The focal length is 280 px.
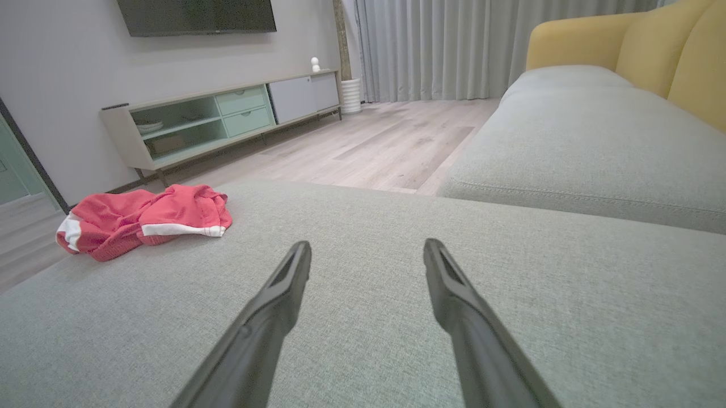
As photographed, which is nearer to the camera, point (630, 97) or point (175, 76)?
point (630, 97)

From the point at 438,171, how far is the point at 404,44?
8.777ft

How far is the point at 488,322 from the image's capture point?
7.0 cm

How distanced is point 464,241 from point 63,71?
7.436 feet

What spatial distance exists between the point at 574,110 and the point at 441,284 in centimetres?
94.2

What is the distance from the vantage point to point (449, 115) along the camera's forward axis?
259.8 cm

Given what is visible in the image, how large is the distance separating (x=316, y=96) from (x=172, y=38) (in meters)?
1.159

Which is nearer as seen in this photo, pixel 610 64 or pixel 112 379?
pixel 112 379

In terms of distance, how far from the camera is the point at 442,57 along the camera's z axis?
10.390 feet

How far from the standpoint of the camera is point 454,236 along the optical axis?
0.929 feet

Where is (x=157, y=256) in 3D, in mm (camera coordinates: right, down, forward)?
(-252, 36, 336)

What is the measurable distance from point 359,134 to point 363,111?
1182mm

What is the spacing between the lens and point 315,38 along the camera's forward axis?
287.9 centimetres

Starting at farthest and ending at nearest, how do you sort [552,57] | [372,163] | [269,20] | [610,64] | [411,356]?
[269,20], [552,57], [610,64], [372,163], [411,356]

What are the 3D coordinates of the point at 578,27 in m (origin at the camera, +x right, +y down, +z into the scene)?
(1.524, -1.418, 1.901)

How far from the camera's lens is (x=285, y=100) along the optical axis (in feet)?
7.588

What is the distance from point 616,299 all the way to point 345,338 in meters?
0.193

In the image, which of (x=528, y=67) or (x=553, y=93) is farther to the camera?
(x=528, y=67)

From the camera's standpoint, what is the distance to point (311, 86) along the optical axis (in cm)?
255.1

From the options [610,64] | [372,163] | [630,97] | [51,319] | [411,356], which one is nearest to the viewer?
[411,356]

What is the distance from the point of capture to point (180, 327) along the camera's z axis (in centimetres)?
23.0

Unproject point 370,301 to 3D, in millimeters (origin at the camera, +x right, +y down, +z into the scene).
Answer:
(5, 59, 220)

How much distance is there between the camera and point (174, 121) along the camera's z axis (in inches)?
70.27
